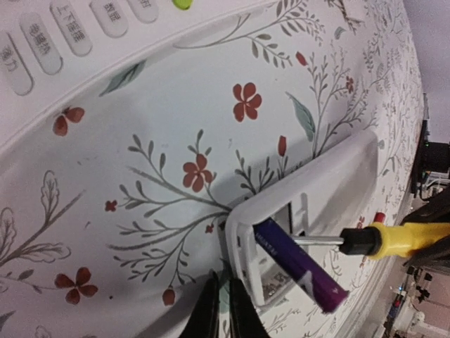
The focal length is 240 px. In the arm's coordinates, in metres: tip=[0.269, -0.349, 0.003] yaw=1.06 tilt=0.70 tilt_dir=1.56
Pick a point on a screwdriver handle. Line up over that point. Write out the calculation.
Screwdriver handle: at (401, 241)
Going straight down, the gripper lands at: (218, 283)
Error right in the picture ~ 0.071 m
Error up in the picture ~ 0.015 m
Picture right, in the arm's axes = (cos(yaw), sin(yaw)) = (cos(1.06), sin(1.06)) = (0.489, 0.872)
Picture up, in the arm's axes = (-sin(yaw), cos(yaw)) = (-0.872, 0.489)
Move = error right * picture right + error up * picture up = 0.071 * (0.489, 0.872) + 0.015 * (-0.872, 0.489) = (0.022, 0.069) m
New position = tip + move = (0.269, -0.349) + (0.022, 0.069) = (0.291, -0.280) m
Length of the move = sqrt(0.022**2 + 0.069**2) = 0.072 m
Lined up to begin with (within 0.02 m)? 0.072 >= 0.02, so no
